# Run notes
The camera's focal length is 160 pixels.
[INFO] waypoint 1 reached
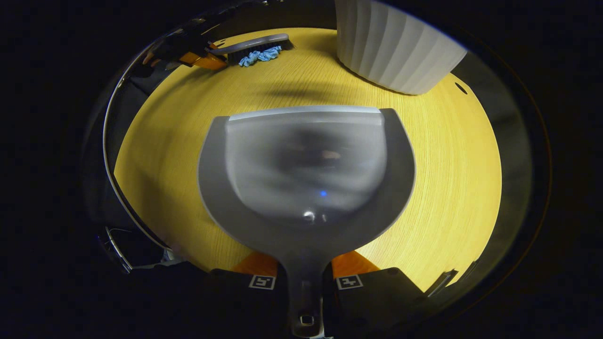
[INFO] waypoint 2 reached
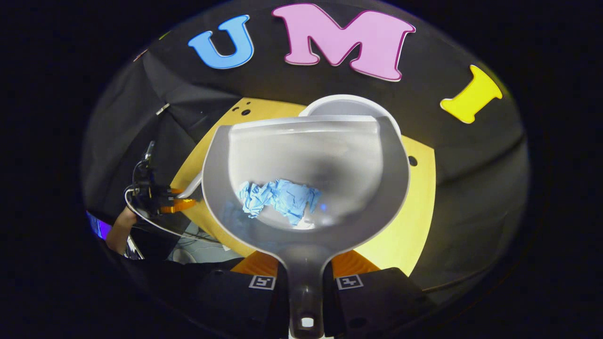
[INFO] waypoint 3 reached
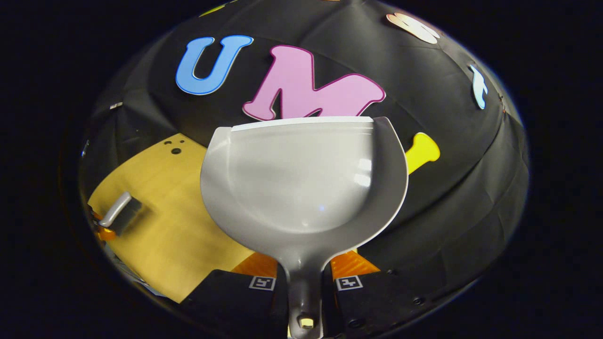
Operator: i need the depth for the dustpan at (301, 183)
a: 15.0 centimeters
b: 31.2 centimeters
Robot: a: 15.0 centimeters
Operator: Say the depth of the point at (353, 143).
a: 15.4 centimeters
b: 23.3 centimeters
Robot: a: 15.4 centimeters
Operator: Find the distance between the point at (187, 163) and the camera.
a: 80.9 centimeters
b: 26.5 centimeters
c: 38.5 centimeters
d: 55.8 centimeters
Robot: d: 55.8 centimeters
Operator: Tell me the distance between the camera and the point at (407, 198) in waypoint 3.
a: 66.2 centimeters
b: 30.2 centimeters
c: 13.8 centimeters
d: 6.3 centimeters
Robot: a: 66.2 centimeters
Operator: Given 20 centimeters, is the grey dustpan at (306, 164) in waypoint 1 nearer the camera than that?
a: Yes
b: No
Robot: a: Yes
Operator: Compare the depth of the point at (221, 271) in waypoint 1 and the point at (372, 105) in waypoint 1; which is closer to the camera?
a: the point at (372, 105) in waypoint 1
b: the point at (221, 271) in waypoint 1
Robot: b: the point at (221, 271) in waypoint 1
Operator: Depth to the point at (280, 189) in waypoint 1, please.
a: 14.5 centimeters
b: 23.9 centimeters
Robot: a: 14.5 centimeters
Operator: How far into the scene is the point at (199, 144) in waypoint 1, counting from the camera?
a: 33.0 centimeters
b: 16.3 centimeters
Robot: b: 16.3 centimeters
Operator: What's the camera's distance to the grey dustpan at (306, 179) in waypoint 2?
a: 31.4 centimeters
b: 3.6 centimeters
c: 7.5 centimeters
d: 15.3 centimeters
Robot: d: 15.3 centimeters
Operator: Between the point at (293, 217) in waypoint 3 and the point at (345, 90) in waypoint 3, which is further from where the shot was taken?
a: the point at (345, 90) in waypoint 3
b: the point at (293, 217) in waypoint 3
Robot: a: the point at (345, 90) in waypoint 3
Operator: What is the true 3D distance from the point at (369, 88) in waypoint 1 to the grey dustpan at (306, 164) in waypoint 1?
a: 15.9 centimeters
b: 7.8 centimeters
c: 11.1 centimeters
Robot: a: 15.9 centimeters
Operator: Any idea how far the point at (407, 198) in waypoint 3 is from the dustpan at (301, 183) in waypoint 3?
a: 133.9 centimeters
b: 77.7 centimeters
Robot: b: 77.7 centimeters
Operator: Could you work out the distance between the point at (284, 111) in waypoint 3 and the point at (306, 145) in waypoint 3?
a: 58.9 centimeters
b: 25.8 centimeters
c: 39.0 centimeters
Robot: c: 39.0 centimeters
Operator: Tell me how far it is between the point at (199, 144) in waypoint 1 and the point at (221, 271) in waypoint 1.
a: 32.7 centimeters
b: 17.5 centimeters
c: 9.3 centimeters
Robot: b: 17.5 centimeters
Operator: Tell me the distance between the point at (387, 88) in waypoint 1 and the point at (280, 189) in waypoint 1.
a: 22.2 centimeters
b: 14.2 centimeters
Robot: a: 22.2 centimeters
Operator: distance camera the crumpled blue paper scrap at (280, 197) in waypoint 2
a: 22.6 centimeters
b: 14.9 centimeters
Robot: b: 14.9 centimeters
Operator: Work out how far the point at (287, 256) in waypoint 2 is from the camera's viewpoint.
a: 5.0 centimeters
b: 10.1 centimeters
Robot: b: 10.1 centimeters
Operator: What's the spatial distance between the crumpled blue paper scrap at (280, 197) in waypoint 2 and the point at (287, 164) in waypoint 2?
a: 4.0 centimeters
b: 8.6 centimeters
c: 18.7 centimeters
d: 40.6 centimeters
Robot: a: 4.0 centimeters
